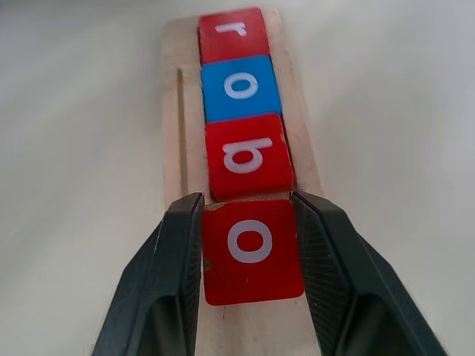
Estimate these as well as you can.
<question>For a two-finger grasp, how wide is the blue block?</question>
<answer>approx. 31mm</answer>
